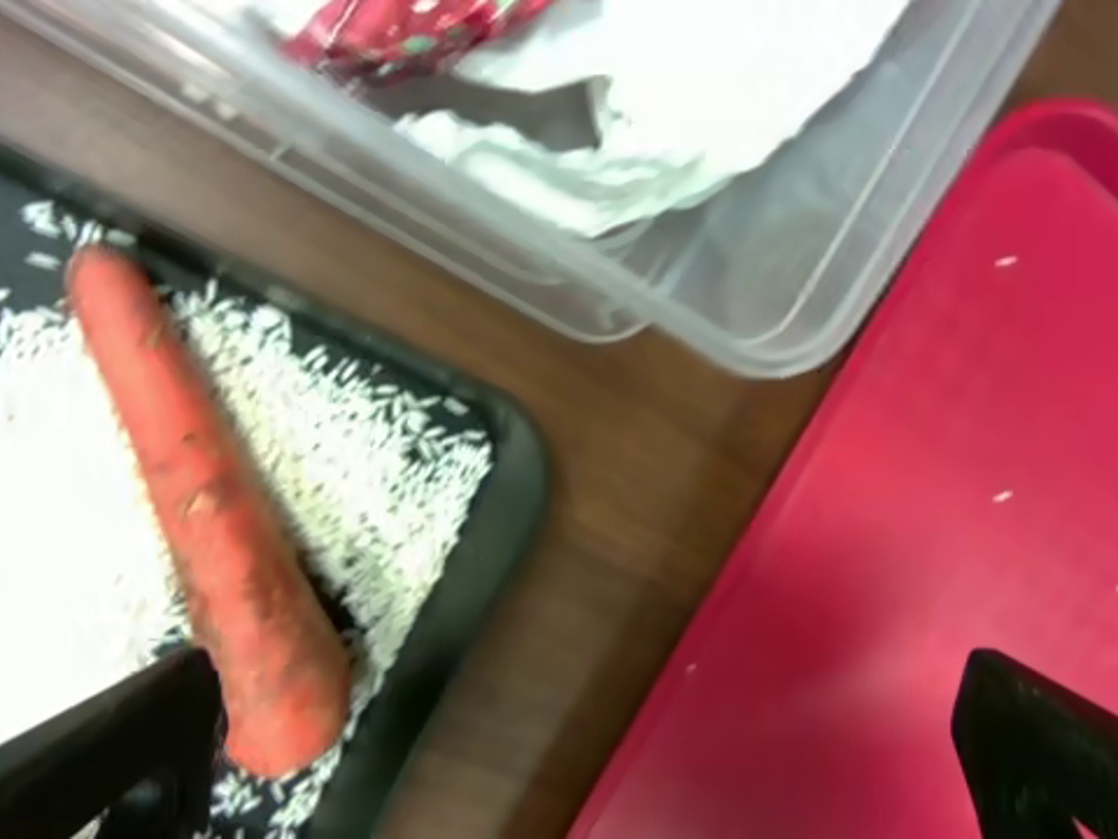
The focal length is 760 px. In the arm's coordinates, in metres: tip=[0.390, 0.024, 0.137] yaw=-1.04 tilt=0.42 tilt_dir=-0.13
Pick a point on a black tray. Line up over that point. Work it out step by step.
Black tray: pixel (504, 520)
Spot straight below the gripper: (467, 473)
Error right in the image ≈ 0.011 m
Error up in the image ≈ -0.016 m
Image right, in the arm's axes = (cos(yaw), sin(yaw)) = (cos(-1.04), sin(-1.04)) = (0.506, -0.862)
Image up, in the arm's axes = (-sin(yaw), cos(yaw)) = (0.862, 0.506)
Move = error right × image right + error up × image up = 0.011 × (0.506, -0.862) + (-0.016) × (0.862, 0.506) = (-0.008, -0.018) m
Target = tip + move = (0.390, 0.024) + (-0.008, -0.018) = (0.382, 0.006) m
Distance to move = √((-0.008)² + (-0.018)²) = 0.01970 m
Lined up to begin with (within 0.02 m)? 0.01970 < 0.02, so yes
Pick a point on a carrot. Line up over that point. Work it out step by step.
Carrot: pixel (259, 621)
Spot straight below the gripper: (467, 473)
Error right in the image ≈ -0.057 m
Error up in the image ≈ -0.029 m
Image right, in the arm's axes = (cos(yaw), sin(yaw)) = (cos(-1.04), sin(-1.04)) = (0.506, -0.862)
Image up, in the arm's axes = (-sin(yaw), cos(yaw)) = (0.862, 0.506)
Move = error right × image right + error up × image up = -0.057 × (0.506, -0.862) + (-0.029) × (0.862, 0.506) = (-0.054, 0.034) m
Target = tip + move = (0.390, 0.024) + (-0.054, 0.034) = (0.336, 0.058) m
Distance to move = √((-0.054)² + 0.034²) = 0.064 m
Lined up to begin with (within 0.02 m)? 0.064 ≥ 0.02, so no
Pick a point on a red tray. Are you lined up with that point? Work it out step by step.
Red tray: pixel (1051, 499)
Spot straight below the gripper: (467, 473)
Error right in the image ≈ 0.229 m
Error up in the image ≈ -0.022 m
Image right, in the arm's axes = (cos(yaw), sin(yaw)) = (cos(-1.04), sin(-1.04)) = (0.506, -0.862)
Image up, in the arm's axes = (-sin(yaw), cos(yaw)) = (0.862, 0.506)
Move = error right × image right + error up × image up = 0.229 × (0.506, -0.862) + (-0.022) × (0.862, 0.506) = (0.097, -0.209) m
Target = tip + move = (0.390, 0.024) + (0.097, -0.209) = (0.487, -0.185) m
Distance to move = √(0.097² + (-0.209)²) = 0.230 m
Lined up (within 0.02 m)? 0.230 ≥ 0.02, so no
